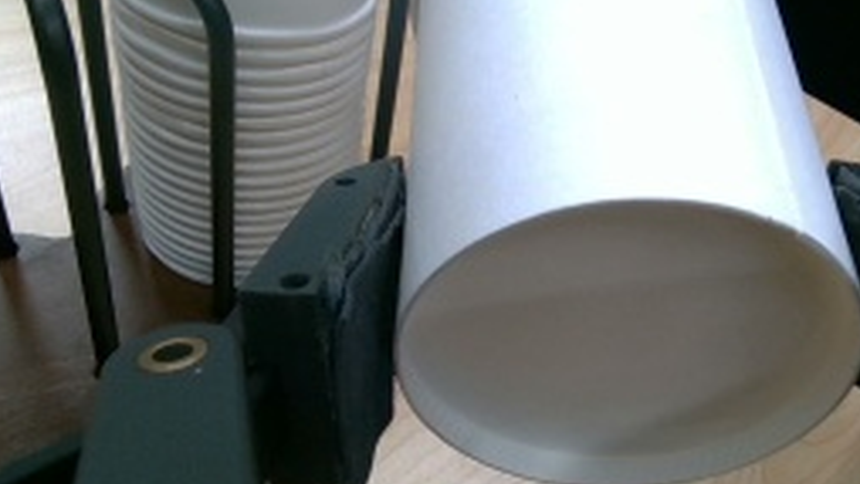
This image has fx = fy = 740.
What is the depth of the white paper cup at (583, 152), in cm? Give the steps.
True span: about 4.9 cm
Edge pixels: (414, 152), (817, 152)
Apparent span = 817 - 414 = 403 px
Depth = focal length * true span / apparent span = 740 * 4.9 / 403 = 9.0 cm
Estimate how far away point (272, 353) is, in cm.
7.3
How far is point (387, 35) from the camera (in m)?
0.238
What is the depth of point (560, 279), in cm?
8.4
